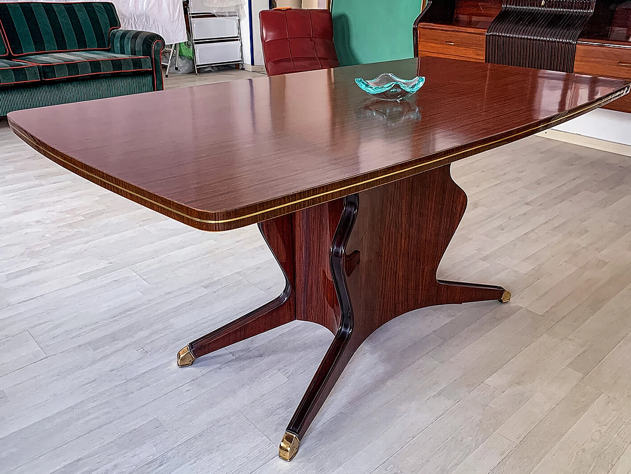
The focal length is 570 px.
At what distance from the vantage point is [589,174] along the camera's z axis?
3038 mm

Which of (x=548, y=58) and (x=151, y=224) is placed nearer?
(x=151, y=224)

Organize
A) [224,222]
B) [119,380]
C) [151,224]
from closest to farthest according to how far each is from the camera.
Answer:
[224,222] → [119,380] → [151,224]

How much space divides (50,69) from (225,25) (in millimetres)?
2638

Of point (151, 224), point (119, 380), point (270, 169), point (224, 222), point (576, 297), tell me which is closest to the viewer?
point (224, 222)

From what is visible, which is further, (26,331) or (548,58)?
(548,58)

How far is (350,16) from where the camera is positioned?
15.0ft

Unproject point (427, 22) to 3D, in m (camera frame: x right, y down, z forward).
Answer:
(0.75, -1.44, 3.80)

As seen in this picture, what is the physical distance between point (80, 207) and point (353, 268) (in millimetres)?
1683

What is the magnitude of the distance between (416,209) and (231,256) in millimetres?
868

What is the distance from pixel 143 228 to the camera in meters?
2.38

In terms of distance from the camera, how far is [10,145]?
349cm

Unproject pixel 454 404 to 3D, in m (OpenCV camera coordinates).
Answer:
(0.34, 0.41, 1.40)

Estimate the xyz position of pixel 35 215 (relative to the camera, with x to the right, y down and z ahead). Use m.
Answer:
(-1.22, -0.10, 2.50)

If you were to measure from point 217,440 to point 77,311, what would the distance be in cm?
75

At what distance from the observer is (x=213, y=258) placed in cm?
213

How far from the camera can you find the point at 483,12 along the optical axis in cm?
379

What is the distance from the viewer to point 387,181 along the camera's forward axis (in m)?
0.97

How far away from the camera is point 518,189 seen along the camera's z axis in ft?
9.26

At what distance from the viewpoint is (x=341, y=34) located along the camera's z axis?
4727 millimetres

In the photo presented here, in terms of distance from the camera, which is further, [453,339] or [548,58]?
[548,58]

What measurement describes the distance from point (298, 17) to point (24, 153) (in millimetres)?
2195

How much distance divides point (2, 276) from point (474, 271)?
5.43ft
